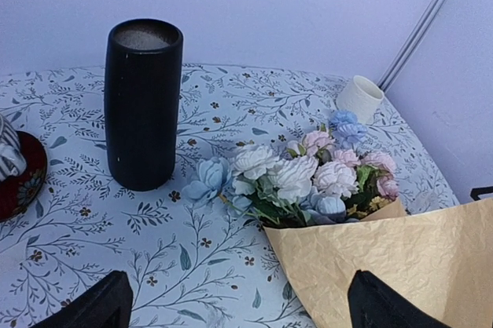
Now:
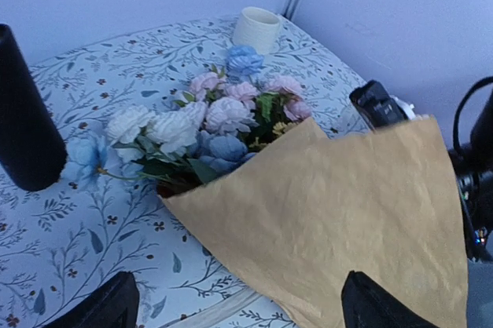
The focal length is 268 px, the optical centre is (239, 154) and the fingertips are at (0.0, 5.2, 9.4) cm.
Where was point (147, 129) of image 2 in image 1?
[269, 171]
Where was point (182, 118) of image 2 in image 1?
[302, 170]
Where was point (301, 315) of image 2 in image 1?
out of view
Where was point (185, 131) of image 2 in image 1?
[301, 183]
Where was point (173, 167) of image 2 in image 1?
[280, 212]
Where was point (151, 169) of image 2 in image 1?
[263, 208]
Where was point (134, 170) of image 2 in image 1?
[244, 204]
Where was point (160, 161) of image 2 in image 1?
[271, 202]
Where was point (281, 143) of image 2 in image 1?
[379, 217]
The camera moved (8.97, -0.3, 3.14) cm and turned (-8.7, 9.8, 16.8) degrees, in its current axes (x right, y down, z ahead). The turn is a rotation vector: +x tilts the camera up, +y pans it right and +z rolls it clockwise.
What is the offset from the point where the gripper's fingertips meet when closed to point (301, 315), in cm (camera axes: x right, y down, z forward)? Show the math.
Same point in image 1: out of view, so can't triangulate
Depth ≈ 26.1 cm
Right of the camera ≈ 7.0 cm
Down from the camera ≈ 18.3 cm
From the fingertips = (right, down, depth) − fingertips = (7.0, 18.3, 26.1) − (0.0, 5.2, 9.4) = (7.0, 13.1, 16.7) cm
Between the fingers? no
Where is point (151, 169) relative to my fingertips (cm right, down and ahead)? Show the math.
Same point in image 1: (263, 208)
Lens distortion: small
Corrected for the turn = (263, 208) rotated by (8.7, -9.8, -16.8) degrees = (226, 165)
Parallax in x = 226 − 151 = 75 px
Pixels from centre = 226 − 239 = -13 px
Depth = (focal length × move right − pixels from centre × move ahead) ÷ parallax = (268 × 8.97 − (-13) × 3.14) ÷ 75 = (2403.96 − (-40.82)) ÷ 75 = 2444.78 ÷ 75 = 32.6 cm
Right of the camera ≈ -11.2 cm
Down from the camera ≈ 2.0 cm
From the fingertips = (right, down, depth) − fingertips = (-11.2, 2.0, 32.6) − (0.0, 5.2, 9.4) = (-11.2, -3.2, 23.2) cm
Between the fingers? no
